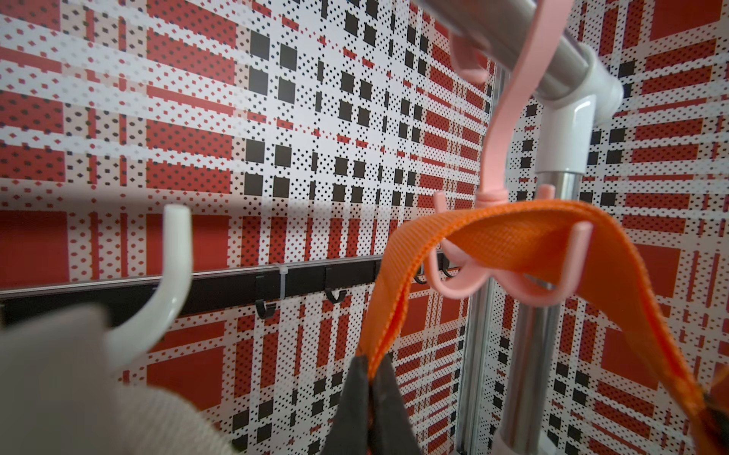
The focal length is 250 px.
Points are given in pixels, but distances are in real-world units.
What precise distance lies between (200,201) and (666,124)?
657 millimetres

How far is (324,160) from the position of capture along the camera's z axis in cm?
33.2

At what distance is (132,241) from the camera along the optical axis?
0.745 ft

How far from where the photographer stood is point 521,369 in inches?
5.74

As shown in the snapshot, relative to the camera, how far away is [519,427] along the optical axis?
147 mm

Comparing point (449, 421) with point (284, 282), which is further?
point (449, 421)

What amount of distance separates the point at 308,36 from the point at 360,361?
33.5cm

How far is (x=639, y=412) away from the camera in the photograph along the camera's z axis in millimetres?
418

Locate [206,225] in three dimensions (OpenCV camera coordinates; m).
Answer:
(-0.165, 0.000, 0.261)

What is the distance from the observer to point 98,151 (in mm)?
206

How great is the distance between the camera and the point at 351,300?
400 mm

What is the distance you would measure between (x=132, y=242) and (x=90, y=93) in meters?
0.114

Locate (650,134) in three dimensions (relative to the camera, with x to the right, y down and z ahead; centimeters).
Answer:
(45.1, -13.7, 40.9)

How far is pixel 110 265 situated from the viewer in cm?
22.0

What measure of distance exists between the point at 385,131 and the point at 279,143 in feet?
0.542

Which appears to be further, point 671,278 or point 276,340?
point 671,278

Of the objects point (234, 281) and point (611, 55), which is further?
point (611, 55)
